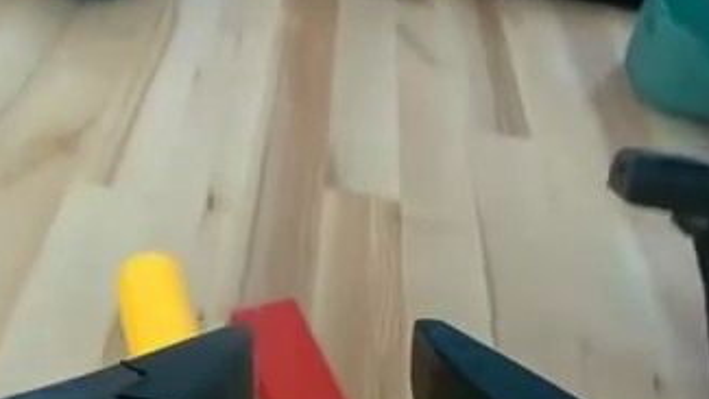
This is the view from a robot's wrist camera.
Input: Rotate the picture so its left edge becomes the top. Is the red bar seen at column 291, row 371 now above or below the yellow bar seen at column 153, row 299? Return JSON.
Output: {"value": "below"}
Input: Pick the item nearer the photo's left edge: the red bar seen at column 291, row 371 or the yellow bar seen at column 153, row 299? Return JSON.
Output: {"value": "the yellow bar"}
